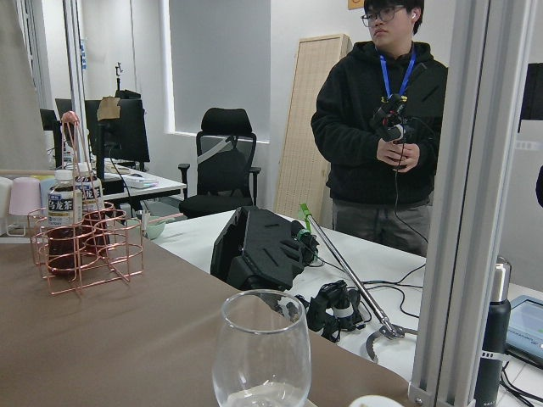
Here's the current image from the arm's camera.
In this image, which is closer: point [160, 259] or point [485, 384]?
Point [485, 384] is the nearer one.

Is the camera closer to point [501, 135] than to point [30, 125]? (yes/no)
yes

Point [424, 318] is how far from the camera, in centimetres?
Around 44.5 centimeters.

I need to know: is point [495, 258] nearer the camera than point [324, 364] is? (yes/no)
yes

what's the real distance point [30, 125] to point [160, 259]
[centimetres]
Straight line: 112.6 centimeters.

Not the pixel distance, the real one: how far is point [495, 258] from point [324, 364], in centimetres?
Best guess: 26.8 centimeters.

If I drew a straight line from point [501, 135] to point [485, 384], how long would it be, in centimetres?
Straight line: 35.6 centimeters.

